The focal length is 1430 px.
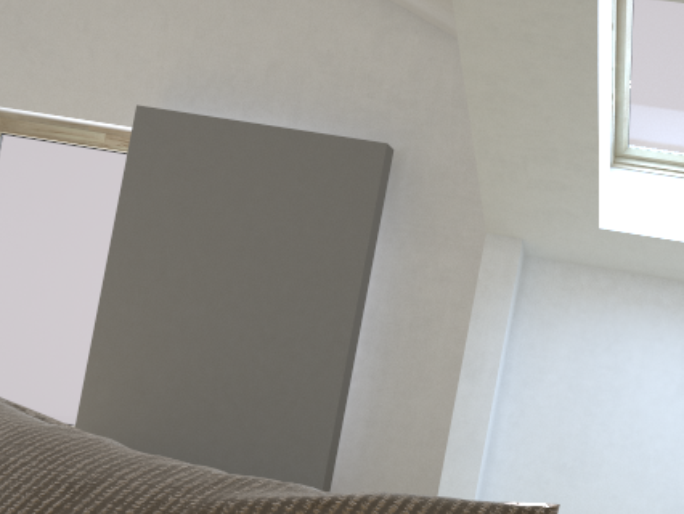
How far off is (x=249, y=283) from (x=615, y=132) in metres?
2.59

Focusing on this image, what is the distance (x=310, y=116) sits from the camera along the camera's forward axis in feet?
29.6

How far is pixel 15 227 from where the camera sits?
9660mm

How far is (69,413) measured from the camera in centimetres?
939

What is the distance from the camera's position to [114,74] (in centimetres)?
940

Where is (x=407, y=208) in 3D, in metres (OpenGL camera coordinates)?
(0.40, 0.30, -8.80)

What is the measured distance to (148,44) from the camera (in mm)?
9364

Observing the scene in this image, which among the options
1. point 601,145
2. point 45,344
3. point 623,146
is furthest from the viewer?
point 45,344

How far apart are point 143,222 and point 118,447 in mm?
7899

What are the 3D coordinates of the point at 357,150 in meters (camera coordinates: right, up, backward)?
(0.10, 0.63, -8.59)

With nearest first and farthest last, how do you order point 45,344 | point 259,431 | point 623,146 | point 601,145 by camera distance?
point 601,145
point 623,146
point 259,431
point 45,344

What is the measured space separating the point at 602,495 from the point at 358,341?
1.98 meters

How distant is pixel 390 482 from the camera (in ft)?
28.2

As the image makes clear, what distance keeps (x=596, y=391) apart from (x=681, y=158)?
4.32ft

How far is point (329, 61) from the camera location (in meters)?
9.04

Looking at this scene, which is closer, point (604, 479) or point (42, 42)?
point (604, 479)

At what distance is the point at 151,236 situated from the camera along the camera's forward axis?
8.85 metres

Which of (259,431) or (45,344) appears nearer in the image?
(259,431)

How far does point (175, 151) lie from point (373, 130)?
121 centimetres

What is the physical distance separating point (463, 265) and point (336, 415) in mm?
1197

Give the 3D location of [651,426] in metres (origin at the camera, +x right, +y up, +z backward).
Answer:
(1.64, -0.90, -7.42)

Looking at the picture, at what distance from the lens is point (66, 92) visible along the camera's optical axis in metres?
9.46
